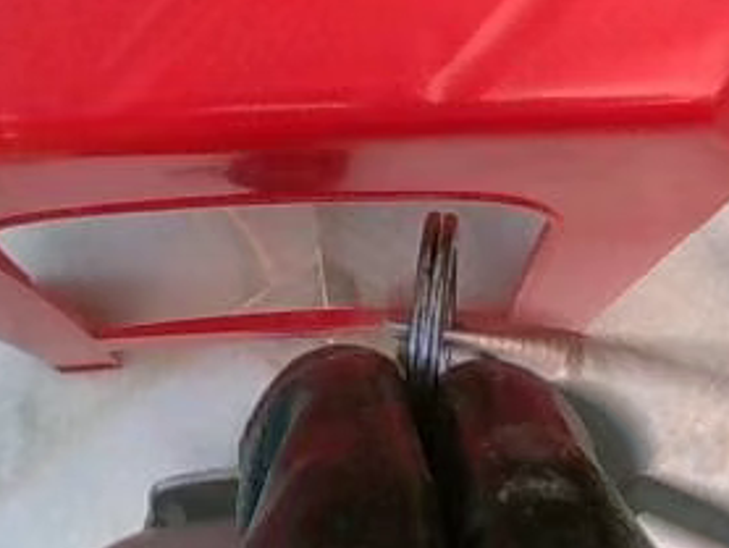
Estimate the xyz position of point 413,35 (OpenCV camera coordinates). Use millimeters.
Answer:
(9, -44, 200)

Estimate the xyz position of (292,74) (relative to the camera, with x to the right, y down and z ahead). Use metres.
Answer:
(-0.013, -0.037, 0.200)

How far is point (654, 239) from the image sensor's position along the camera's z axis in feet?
1.037

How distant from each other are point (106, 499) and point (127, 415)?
2.04 inches

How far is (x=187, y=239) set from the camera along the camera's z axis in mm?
627

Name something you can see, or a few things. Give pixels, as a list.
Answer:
- key ring (433,289)

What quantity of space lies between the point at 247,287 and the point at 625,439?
0.246 m

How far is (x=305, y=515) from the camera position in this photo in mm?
64

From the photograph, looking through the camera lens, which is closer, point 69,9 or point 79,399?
point 69,9

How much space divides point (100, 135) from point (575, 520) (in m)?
0.157

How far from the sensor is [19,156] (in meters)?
0.204

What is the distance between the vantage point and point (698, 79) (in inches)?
7.89

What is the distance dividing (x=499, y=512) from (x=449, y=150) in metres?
0.150

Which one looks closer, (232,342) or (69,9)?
(69,9)

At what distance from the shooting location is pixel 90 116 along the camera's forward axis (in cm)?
20.1

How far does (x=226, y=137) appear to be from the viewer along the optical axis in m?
0.202

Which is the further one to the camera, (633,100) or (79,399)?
(79,399)

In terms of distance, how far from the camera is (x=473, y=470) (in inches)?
2.83
